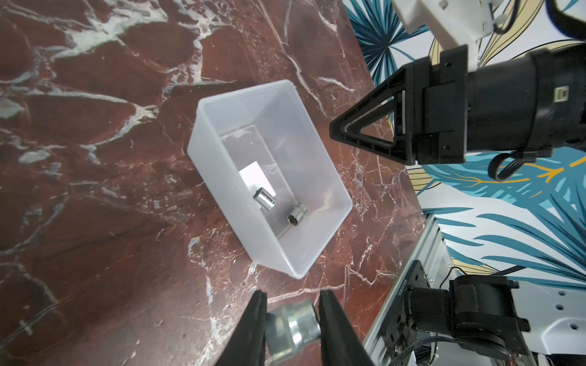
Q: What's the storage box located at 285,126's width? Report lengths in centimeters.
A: Roughly 12.2 centimeters.
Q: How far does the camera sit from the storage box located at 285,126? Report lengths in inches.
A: Roughly 9.2 inches.
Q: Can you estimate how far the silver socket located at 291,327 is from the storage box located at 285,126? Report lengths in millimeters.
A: Roughly 196 millimeters.
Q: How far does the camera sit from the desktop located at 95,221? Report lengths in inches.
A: Roughly 5.7 inches.
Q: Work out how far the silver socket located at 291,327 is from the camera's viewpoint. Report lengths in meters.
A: Roughly 0.069 meters.
